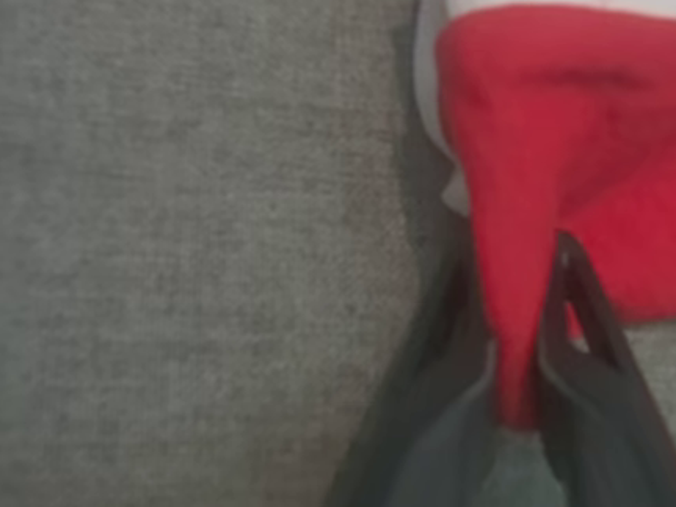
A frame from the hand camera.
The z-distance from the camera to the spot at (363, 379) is one hundred millimetres.
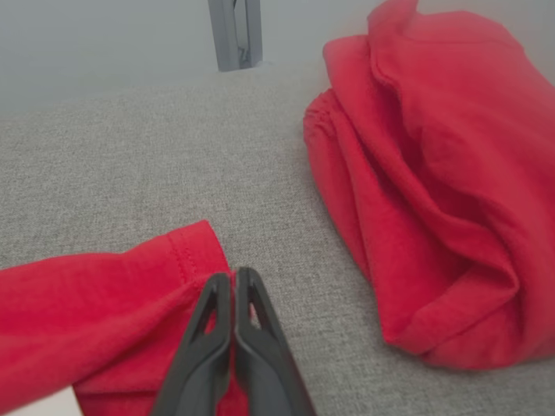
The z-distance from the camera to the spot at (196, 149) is two hundred twenty millimetres.
